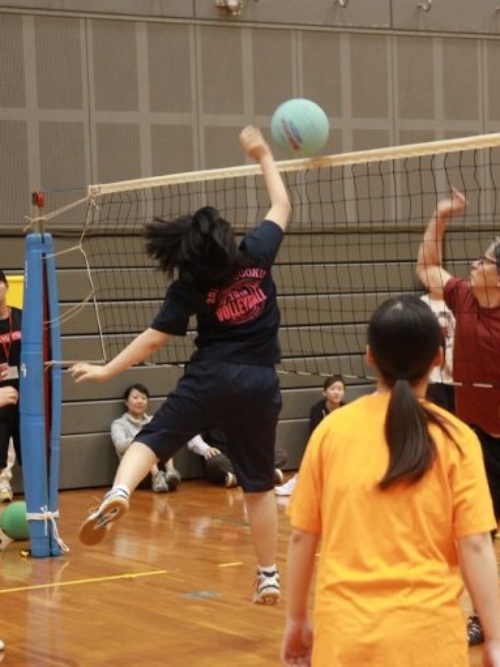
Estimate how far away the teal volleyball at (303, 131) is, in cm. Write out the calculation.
Opposite edges: (269, 127), (330, 127)
Actual size ≈ 30.1 cm
Size in the image = 330 - 269 = 61 px
Focal length ≈ 1330 px
Depth = focal length · actual size / size in the image = 1330 · 30.1 / 61 = 656.3 cm
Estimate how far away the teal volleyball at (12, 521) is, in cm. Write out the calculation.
Opposite edges: (15, 500), (15, 541)
Actual size ≈ 25.7 cm
Size in the image = 541 - 500 = 41 px
Depth = focal length · actual size / size in the image = 1330 · 25.7 / 41 = 833.7 cm
